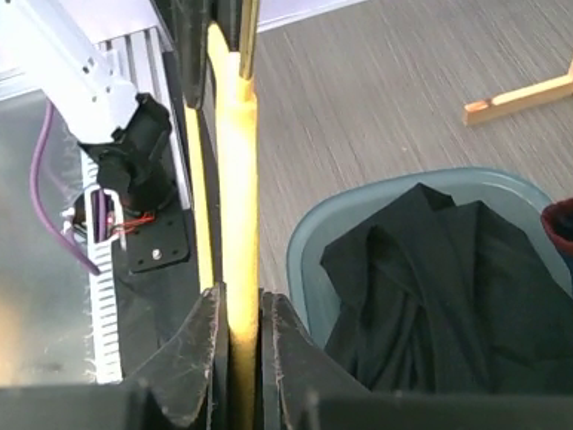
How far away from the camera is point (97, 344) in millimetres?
601

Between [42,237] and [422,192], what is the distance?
448 mm

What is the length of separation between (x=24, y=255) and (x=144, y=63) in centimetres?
32.5

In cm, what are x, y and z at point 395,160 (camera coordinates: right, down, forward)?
(12.5, -6.2, 67.6)

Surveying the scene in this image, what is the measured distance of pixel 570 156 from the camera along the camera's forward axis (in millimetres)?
646

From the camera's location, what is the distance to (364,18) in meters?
0.816

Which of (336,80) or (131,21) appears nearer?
(336,80)

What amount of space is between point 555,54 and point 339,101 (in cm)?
27.0

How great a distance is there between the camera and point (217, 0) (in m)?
0.230

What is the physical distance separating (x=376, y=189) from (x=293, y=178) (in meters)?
0.144

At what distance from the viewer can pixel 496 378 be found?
41.6 cm

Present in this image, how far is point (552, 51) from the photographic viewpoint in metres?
0.733

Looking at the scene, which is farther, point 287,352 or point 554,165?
point 554,165

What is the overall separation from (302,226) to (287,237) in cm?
8.9

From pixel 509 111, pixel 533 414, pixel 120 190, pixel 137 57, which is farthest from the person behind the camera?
pixel 137 57

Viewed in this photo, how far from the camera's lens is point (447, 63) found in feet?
2.449

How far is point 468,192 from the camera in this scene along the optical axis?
0.558 metres

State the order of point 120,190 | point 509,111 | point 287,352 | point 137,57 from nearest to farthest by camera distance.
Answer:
point 287,352 → point 120,190 → point 509,111 → point 137,57

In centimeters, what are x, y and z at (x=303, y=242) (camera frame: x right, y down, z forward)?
(1.6, 2.6, 55.0)

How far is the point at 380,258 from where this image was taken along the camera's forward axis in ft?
1.582

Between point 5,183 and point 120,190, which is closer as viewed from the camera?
point 120,190

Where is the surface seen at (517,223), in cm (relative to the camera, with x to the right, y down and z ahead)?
(21.0, 0.8, 53.9)

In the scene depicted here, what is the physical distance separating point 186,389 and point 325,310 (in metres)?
0.452
